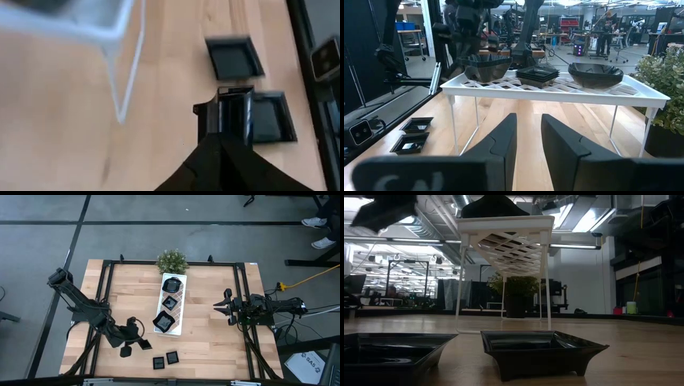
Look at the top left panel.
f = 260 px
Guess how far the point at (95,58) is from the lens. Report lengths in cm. 30.2 cm
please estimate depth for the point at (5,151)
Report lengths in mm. 247 mm
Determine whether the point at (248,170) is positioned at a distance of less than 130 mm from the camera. yes
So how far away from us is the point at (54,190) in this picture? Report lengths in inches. 9.3 in
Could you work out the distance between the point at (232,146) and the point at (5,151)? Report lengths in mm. 240 mm
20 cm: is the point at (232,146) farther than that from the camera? no
